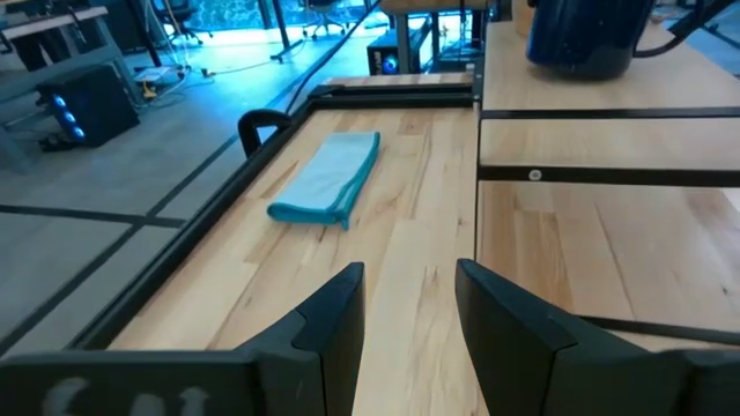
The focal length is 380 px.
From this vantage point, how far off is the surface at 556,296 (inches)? 13
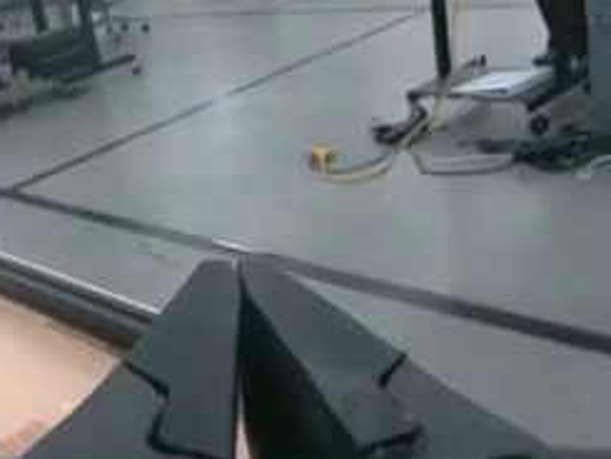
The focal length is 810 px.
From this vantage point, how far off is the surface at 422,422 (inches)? 3
